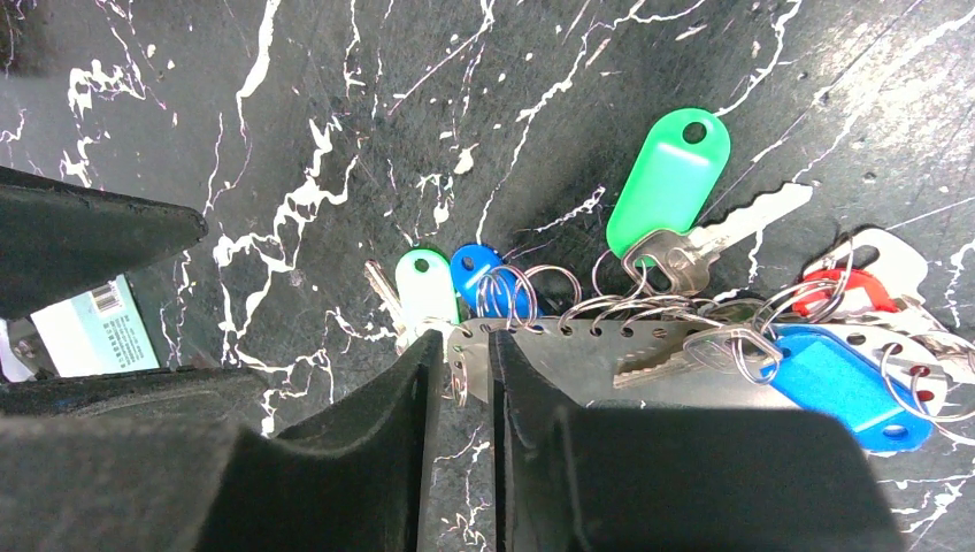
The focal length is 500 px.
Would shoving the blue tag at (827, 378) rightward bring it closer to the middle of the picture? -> no
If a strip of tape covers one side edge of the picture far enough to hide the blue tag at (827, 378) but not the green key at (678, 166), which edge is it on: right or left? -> right
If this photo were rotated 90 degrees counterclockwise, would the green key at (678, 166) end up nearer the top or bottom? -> top
